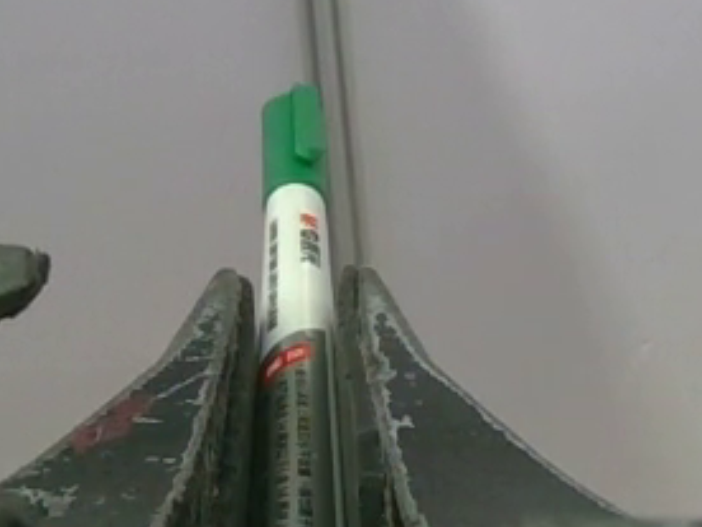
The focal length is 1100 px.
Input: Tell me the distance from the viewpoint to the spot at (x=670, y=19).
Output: Looks like 72.7 cm.
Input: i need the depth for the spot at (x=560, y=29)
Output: I'd estimate 78.3 cm.
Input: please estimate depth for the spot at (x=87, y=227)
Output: The camera is 77.0 cm from the spot at (x=87, y=227).
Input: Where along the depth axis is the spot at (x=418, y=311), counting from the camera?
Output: Depth: 92.7 cm.
